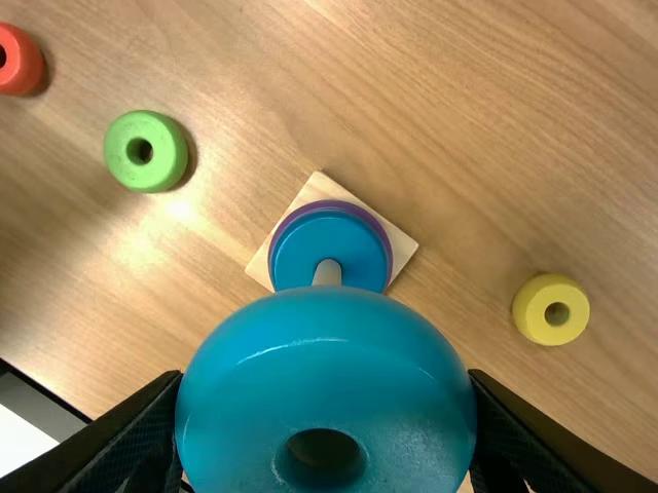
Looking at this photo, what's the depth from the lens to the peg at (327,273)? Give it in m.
0.196 m.
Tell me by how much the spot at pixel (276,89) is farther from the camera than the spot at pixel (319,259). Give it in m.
0.040 m.
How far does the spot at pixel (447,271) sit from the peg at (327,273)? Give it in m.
0.122 m.
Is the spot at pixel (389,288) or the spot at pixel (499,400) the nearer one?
The spot at pixel (499,400).
